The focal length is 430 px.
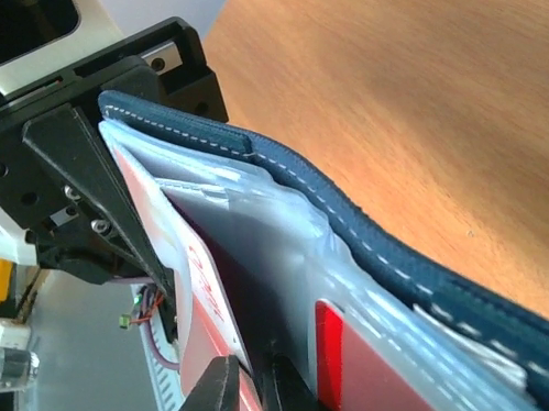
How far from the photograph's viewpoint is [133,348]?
497 mm

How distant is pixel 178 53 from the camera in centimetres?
17.7

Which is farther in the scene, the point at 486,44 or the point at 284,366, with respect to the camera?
the point at 486,44

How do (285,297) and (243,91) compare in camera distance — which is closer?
(285,297)

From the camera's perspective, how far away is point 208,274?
91 millimetres

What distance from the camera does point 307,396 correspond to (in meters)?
0.07

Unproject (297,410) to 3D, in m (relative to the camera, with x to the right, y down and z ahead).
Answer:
(0.004, 0.031, 0.065)

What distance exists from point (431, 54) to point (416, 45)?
0.02 m

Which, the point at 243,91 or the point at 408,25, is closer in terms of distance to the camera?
the point at 408,25

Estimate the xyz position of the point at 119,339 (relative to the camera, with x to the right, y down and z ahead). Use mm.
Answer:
(-197, 169, 530)

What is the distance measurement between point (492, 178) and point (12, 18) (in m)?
0.25

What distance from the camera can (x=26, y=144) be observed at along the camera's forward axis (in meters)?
0.14

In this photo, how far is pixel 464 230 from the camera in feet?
0.85

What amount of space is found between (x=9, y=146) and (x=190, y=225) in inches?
3.73

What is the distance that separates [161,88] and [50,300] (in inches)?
29.12

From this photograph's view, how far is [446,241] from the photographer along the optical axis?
266 mm

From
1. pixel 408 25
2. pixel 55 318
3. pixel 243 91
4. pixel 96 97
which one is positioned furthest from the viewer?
pixel 55 318

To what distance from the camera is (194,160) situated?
0.09 meters

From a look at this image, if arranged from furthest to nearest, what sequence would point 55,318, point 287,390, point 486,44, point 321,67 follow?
1. point 55,318
2. point 321,67
3. point 486,44
4. point 287,390

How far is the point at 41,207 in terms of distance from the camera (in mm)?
170

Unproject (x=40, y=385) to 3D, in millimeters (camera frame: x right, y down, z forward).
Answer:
(-395, 303, 689)

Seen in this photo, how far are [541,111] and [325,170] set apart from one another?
0.15 metres

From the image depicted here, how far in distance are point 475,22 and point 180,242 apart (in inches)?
11.05
